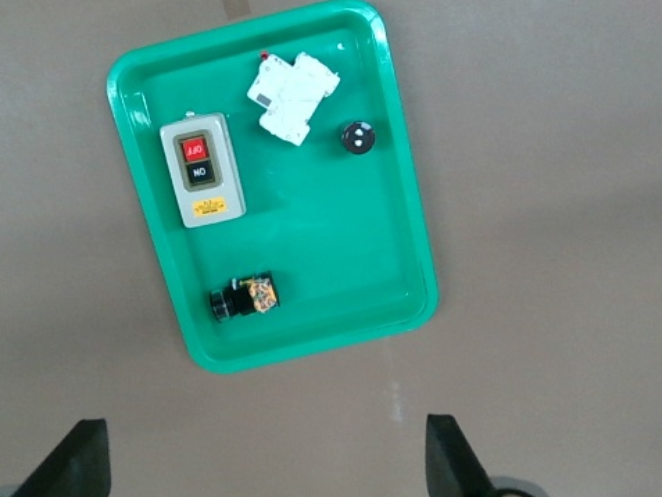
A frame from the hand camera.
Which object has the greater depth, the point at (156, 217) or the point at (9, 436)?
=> point at (9, 436)
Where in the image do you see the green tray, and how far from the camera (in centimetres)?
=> (369, 288), 57.7 cm
